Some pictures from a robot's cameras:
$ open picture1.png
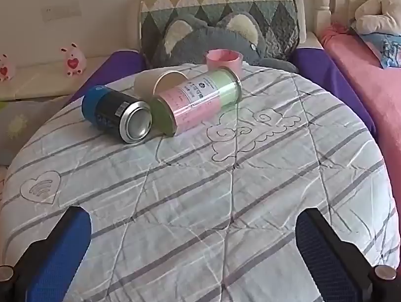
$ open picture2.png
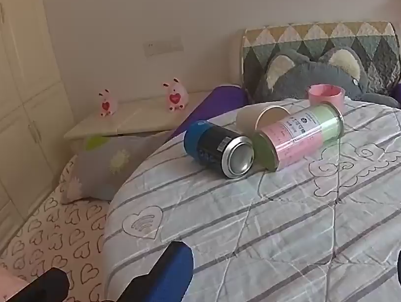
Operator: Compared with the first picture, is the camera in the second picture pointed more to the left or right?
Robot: Left.
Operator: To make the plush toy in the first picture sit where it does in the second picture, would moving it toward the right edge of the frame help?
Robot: Yes.
